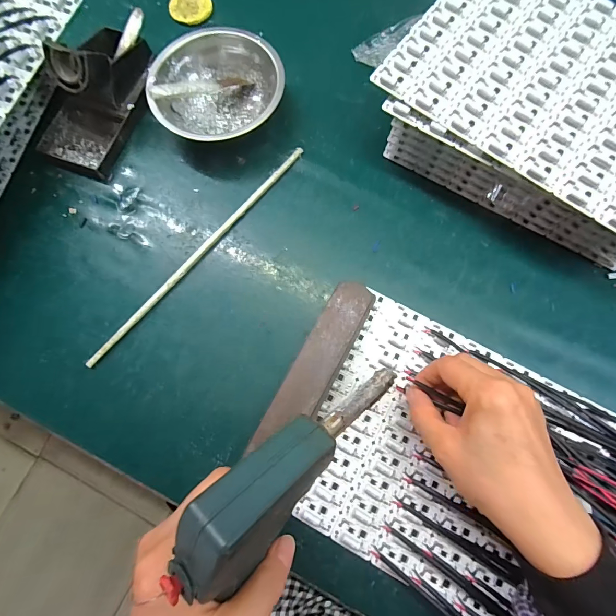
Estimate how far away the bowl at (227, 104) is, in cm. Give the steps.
Edges: (145, 85), (285, 85)
Physical size: about 14.1 cm
Size in the image = 285 - 145 = 140 px
Focal length: about 350 px
Distance from the camera = focal length * physical size / size in the image = 350 * 14.1 / 140 = 35.2 cm
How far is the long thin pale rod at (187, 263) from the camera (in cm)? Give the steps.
Edges: (302, 150), (88, 367)
Physical size: about 28.7 cm
Size in the image = sqrt((302 - 88)^2 + (367 - 150)^2) = 305 px
Distance from the camera = focal length * physical size / size in the image = 350 * 28.7 / 305 = 32.9 cm
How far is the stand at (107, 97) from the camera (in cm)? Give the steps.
Edges: (142, 38), (72, 171)
Physical size: about 14.5 cm
Size in the image = sqrt((142 - 72)^2 + (171 - 38)^2) = 150 px
Distance from the camera = focal length * physical size / size in the image = 350 * 14.5 / 150 = 33.8 cm
